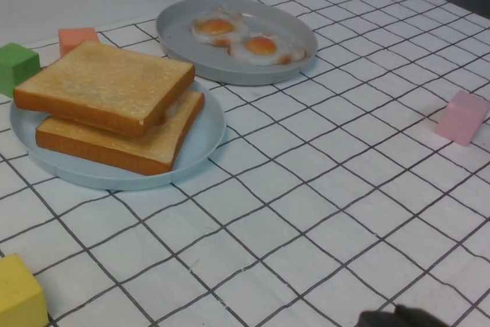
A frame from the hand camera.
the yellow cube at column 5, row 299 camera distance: 11.5 in
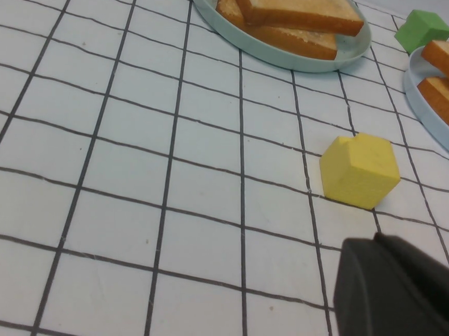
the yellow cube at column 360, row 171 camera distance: 11.4 in
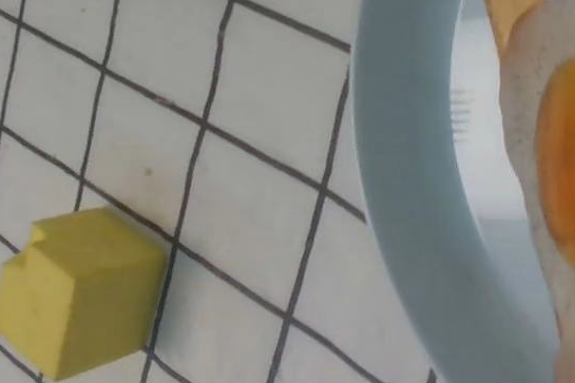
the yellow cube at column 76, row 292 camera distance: 11.4 in
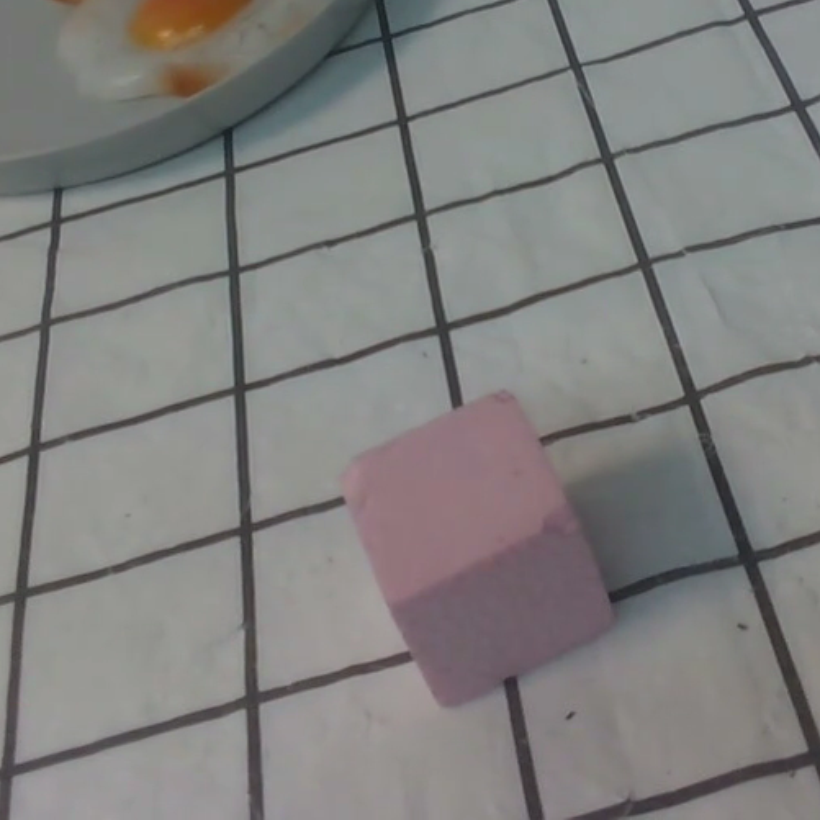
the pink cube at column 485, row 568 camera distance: 9.6 in
